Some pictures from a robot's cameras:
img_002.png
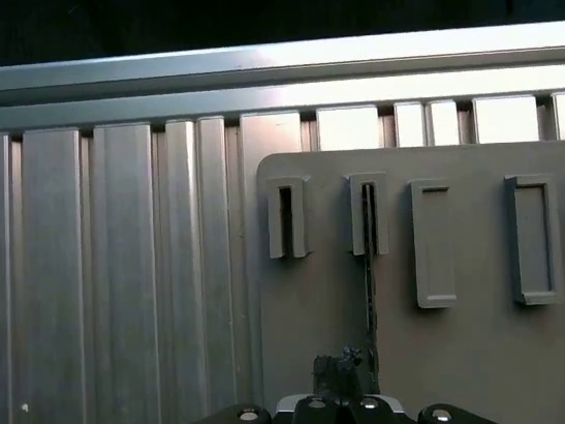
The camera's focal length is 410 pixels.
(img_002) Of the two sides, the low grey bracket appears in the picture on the right.
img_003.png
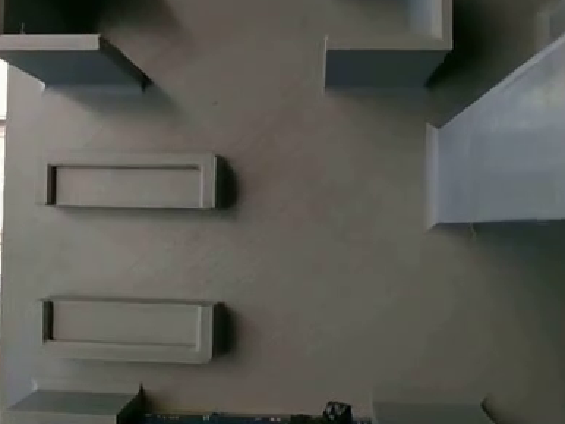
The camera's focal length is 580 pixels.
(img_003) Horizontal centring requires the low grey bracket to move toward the right.
